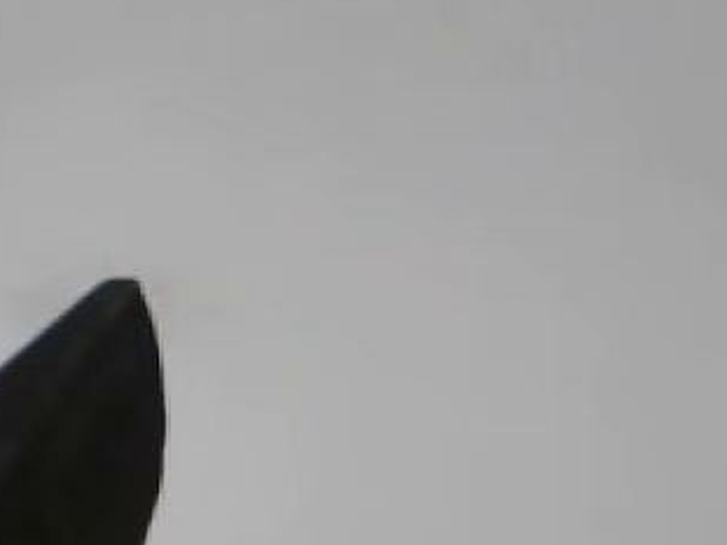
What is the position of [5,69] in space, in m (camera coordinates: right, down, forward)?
(-0.121, -0.070, 0.401)

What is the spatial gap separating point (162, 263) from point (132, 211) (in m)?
0.022

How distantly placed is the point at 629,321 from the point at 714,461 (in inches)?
1.90

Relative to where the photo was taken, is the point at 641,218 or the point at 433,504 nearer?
the point at 433,504

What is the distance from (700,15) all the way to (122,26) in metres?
0.213

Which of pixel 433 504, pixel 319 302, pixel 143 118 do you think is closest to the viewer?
pixel 433 504

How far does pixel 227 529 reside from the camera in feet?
1.054

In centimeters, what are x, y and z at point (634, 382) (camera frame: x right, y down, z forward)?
(8.1, 3.3, 34.2)

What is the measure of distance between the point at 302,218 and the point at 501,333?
74 millimetres

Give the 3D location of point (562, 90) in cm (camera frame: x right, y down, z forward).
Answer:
(7.0, -6.4, 39.9)

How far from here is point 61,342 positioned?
10.5cm

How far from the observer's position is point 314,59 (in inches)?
15.93

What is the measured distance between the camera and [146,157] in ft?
1.252

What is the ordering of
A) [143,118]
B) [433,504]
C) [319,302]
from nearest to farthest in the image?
[433,504] < [319,302] < [143,118]

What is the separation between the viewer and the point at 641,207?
1.227ft

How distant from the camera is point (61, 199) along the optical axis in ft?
1.225

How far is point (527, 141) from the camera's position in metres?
0.388

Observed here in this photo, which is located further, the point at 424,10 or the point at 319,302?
the point at 424,10

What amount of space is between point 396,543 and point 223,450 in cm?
5.4

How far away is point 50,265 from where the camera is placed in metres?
0.361

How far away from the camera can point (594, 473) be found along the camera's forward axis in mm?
328

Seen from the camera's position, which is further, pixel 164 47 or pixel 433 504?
pixel 164 47

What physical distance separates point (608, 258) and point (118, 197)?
0.517ft
